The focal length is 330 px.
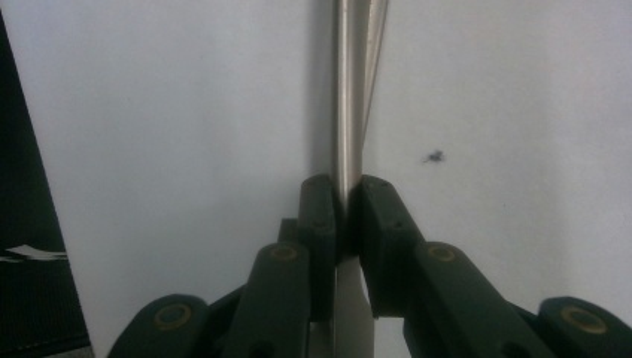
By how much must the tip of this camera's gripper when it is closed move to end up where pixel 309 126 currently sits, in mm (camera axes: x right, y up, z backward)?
(-11, 25, -1)

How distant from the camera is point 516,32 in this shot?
0.120 m

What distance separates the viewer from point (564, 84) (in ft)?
0.408

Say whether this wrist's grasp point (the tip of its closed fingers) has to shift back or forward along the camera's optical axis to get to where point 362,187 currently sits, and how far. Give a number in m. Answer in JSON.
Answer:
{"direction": "back", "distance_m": 0.021}

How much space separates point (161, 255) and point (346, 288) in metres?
0.065

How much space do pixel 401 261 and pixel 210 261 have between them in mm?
71

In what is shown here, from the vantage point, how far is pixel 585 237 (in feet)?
0.429

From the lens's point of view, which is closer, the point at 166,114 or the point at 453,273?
the point at 453,273

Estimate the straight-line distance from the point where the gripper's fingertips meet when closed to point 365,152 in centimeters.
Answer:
1.9

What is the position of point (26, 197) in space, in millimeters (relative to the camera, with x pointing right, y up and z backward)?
(-94, -6, -104)

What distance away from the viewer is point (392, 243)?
2.72 inches

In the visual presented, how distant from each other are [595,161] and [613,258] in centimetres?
4.2

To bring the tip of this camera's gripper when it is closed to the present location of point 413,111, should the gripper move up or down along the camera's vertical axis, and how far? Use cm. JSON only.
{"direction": "up", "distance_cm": 3.1}

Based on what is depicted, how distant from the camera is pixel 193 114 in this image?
0.108 meters

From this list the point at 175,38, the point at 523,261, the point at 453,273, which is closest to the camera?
the point at 453,273

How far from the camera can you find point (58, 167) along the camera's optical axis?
105mm

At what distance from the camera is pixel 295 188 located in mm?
115

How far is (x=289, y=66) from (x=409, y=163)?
0.055m

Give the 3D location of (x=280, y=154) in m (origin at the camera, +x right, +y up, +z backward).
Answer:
(-0.012, 0.009, -0.113)

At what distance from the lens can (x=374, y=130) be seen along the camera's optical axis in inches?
4.59

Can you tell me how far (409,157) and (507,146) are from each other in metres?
0.040

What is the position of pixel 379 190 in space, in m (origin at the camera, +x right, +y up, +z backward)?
(0.017, -0.003, -0.088)

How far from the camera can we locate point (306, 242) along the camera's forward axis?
7.1 centimetres

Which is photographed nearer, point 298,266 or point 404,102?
point 298,266

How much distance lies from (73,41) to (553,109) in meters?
0.171

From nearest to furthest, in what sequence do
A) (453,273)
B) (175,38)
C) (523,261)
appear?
(453,273) < (175,38) < (523,261)

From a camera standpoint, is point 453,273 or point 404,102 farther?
point 404,102
